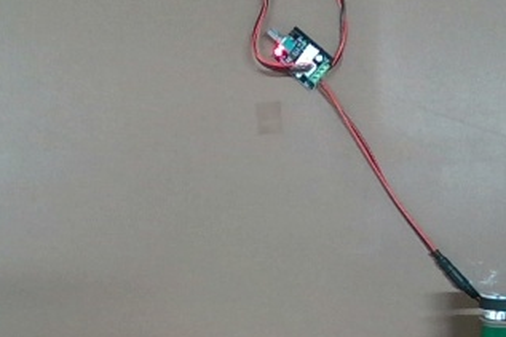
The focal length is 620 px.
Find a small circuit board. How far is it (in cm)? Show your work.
Location: (296, 48)
Opposite edges: (274, 34), (322, 75)
Span in the image = √((322 − 274)² + (75 − 34)²) = 63 px
Physical span ≈ 5.9 cm
Depth = focal length × physical span ÷ span in the image = 620 × 5.9 ÷ 63 = 58.1 cm
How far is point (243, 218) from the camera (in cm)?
58.7
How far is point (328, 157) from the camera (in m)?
0.580
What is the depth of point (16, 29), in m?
0.571
